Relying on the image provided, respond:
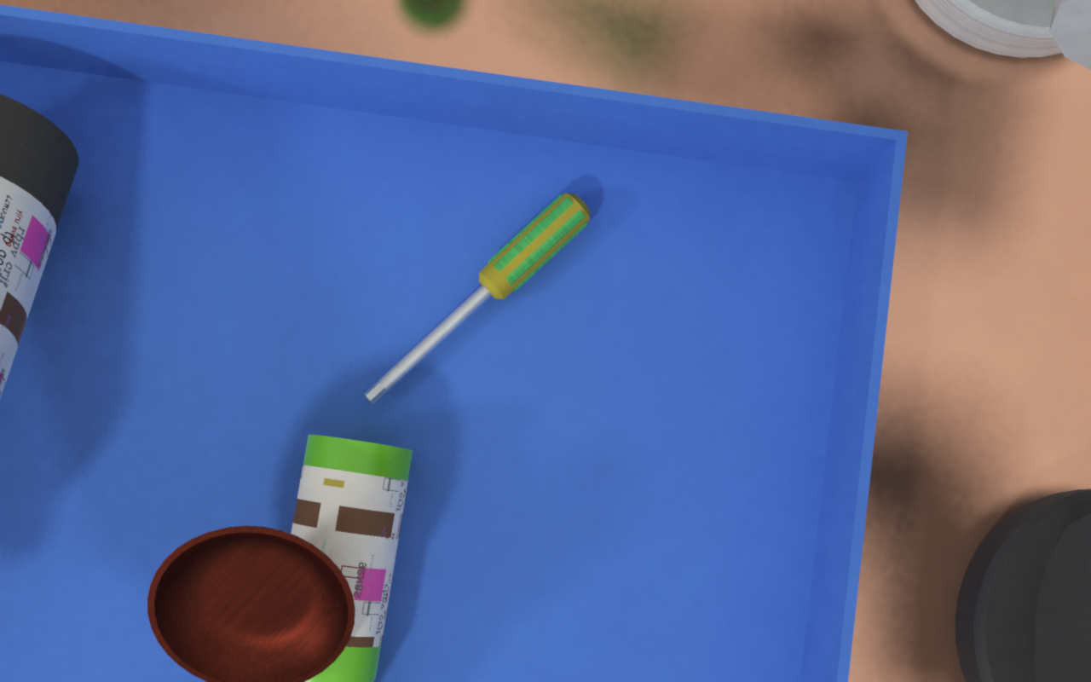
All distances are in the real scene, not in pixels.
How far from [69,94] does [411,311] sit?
0.221 m

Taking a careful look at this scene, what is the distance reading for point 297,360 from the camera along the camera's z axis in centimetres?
61.5

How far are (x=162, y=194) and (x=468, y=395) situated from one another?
19.6 centimetres

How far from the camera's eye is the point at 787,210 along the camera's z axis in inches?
24.60

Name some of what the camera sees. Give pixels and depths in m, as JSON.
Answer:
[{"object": "screwdriver", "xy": [502, 275], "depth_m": 0.601}]

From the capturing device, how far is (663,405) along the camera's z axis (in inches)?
24.04

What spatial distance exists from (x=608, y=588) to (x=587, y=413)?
0.293 feet

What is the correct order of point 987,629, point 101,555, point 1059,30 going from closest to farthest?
point 1059,30 < point 987,629 < point 101,555

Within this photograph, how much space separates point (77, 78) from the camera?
637 mm

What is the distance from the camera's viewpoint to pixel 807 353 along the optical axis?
61.4 centimetres

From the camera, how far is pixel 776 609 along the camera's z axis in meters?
0.596

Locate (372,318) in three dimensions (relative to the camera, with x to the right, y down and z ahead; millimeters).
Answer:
(-90, -12, 618)

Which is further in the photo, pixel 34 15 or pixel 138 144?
pixel 138 144

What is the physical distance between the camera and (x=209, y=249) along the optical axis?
0.623 meters

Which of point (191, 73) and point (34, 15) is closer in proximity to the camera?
point (34, 15)

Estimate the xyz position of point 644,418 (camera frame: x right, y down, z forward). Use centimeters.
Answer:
(5.1, 4.0, 61.0)

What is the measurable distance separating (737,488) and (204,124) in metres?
0.341

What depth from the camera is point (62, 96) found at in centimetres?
63.6
